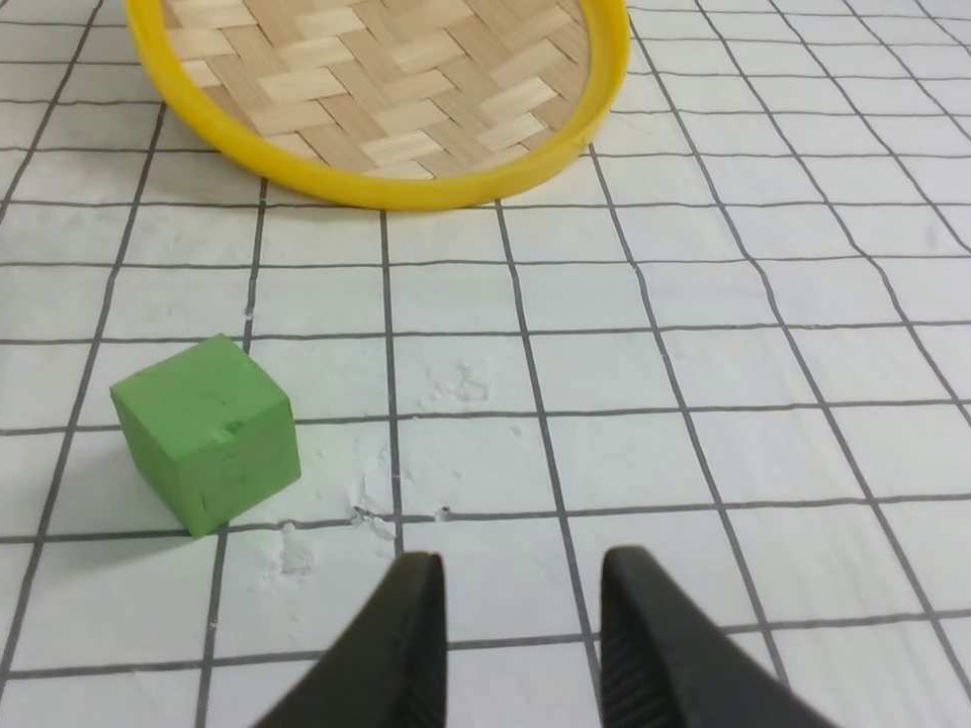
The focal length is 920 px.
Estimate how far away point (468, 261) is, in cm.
34.4
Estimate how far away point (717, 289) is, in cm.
33.9
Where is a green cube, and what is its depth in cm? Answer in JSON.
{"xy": [204, 434], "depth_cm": 22.8}
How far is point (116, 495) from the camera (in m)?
0.26
